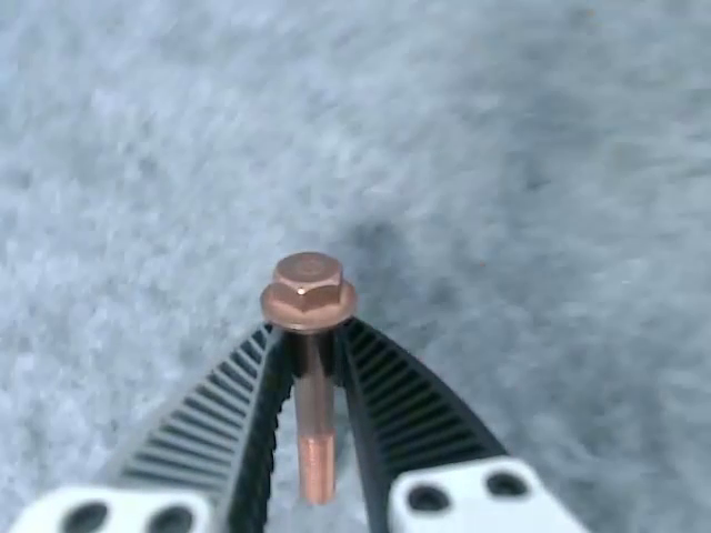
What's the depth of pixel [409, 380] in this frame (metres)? 0.098
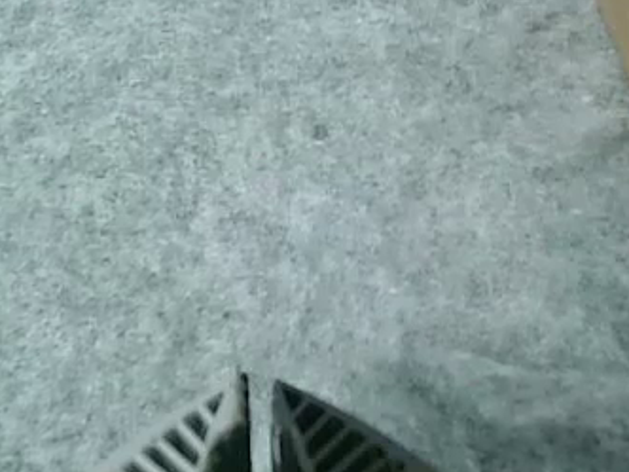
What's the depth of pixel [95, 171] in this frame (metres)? 0.213
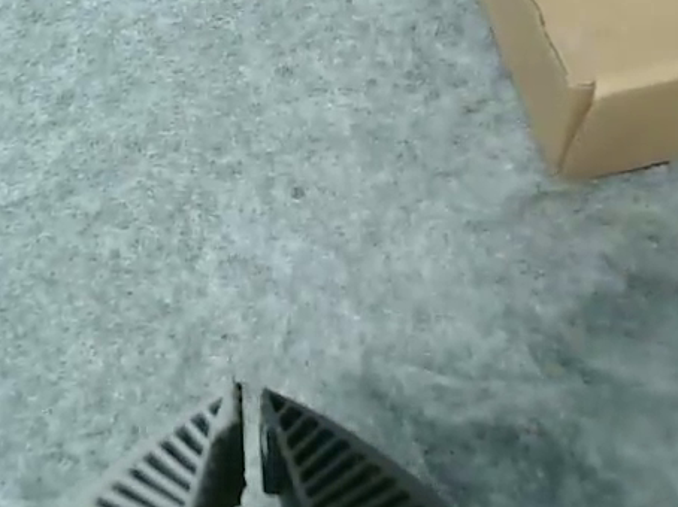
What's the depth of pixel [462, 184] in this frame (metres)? 0.201
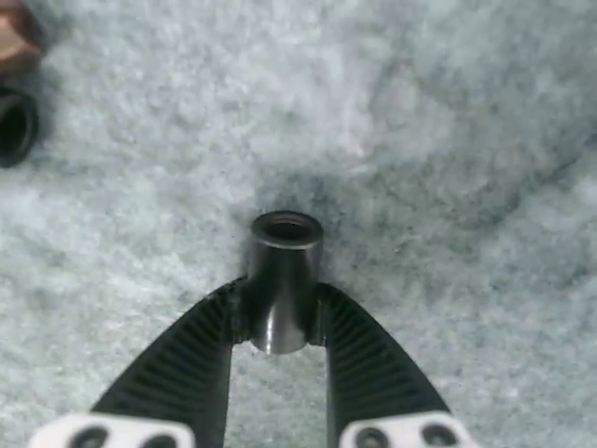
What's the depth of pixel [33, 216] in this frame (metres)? 0.111
